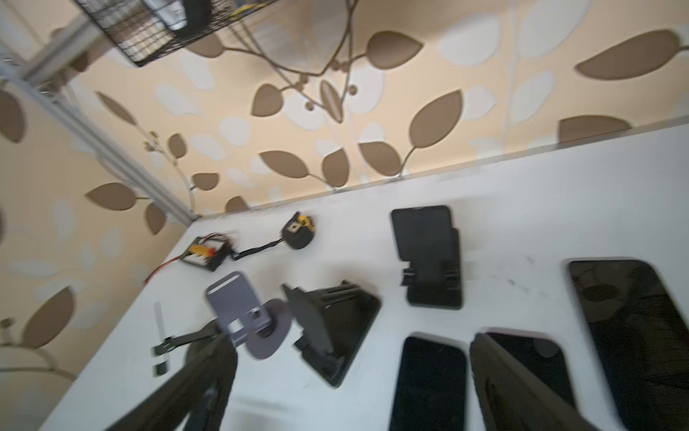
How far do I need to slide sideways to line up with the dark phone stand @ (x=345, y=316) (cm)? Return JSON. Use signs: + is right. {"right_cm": -0.8}
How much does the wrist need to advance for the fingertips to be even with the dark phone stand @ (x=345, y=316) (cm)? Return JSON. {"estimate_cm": 17.7}
